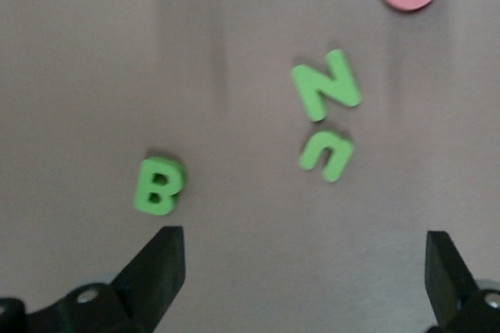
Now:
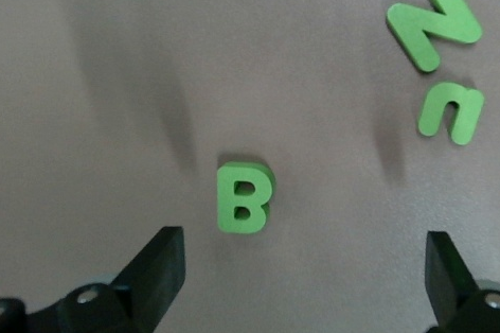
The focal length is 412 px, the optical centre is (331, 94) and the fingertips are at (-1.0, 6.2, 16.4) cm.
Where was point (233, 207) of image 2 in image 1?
[148, 192]
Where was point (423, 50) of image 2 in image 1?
[314, 104]
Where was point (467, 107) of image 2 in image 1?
[339, 154]
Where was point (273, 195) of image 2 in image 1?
[182, 189]
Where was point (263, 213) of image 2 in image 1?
[171, 201]
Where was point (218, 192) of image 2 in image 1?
[140, 179]
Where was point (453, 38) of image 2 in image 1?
[339, 100]
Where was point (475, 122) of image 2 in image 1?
[343, 166]
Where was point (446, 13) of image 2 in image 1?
[337, 79]
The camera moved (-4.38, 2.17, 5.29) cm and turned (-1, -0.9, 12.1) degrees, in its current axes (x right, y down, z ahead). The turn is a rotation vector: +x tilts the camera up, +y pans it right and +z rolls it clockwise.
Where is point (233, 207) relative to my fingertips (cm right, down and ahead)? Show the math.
In image 1: (148, 192)
Lens distortion: small
With the camera's turn undone = (148, 192) rotated by (1, 0.9, -12.1) degrees = (180, 219)
Shift in x = 180 - 233 = -53 px
Pixels from centre = 180 - 331 = -151 px
Depth = (focal length · move right - pixels from centre · move ahead) / shift = (412 · (-4.38) - (-151) · 5.29) / (-53) = (-1804.56 - (-798.79)) / (-53) = -1005.77 / (-53) = 19.0 cm
Right of the camera = (x - centre x) · depth / focal length = (233 - 331) · 19.0 / 412 = -4.5 cm
Down from the camera = (y - centre y) · depth / focal length = (207 - 94) · 19.0 / 412 = 5.2 cm
Offset = (right, down, depth) - fingertips = (-4.5, 5.2, 19.0) - (-1.0, 6.2, 16.4) = (-3.5, -1.0, 2.6) cm
Between the fingers? no
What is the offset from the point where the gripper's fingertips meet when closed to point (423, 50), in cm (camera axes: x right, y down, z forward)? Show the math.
In image 1: (314, 104)
Lens distortion: small
With the camera's turn undone = (314, 104) rotated by (1, 0.9, -12.1) degrees = (322, 100)
Shift in x = 322 - 423 = -101 px
Pixels from centre = 322 - 331 = -9 px
Depth = (focal length · move right - pixels from centre · move ahead) / shift = (412 · (-4.38) - (-9) · 5.29) / (-101) = (-1804.56 - (-47.61)) / (-101) = -1756.95 / (-101) = 17.4 cm
Right of the camera = (x - centre x) · depth / focal length = (423 - 331) · 17.4 / 412 = 3.9 cm
Down from the camera = (y - centre y) · depth / focal length = (50 - 94) · 17.4 / 412 = -1.9 cm
Offset = (right, down, depth) - fingertips = (3.9, -1.9, 17.4) - (-1.0, 6.2, 16.4) = (4.9, -8.1, 1.0) cm
Between the fingers? no
